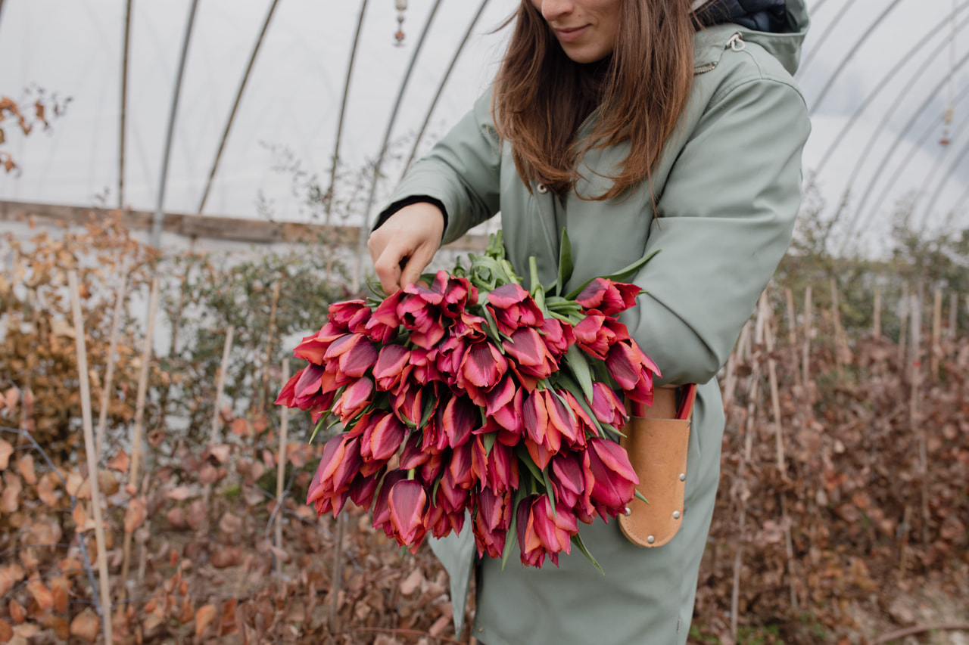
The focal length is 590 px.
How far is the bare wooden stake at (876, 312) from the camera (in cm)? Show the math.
Endpoints: (878, 285), (876, 339)
Physical size ≈ 28.1 cm
Apparent size = √((878 - 876)² + (339 - 285)²) = 54 px
Depth = focal length · physical size / apparent size = 590 · 28.1 / 54 = 307.0 cm
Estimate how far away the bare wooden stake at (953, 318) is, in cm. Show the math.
Endpoints: (954, 290), (951, 339)
Physical size ≈ 30.8 cm
Apparent size = √((954 - 951)² + (339 - 290)²) = 49 px
Depth = focal length · physical size / apparent size = 590 · 30.8 / 49 = 370.9 cm
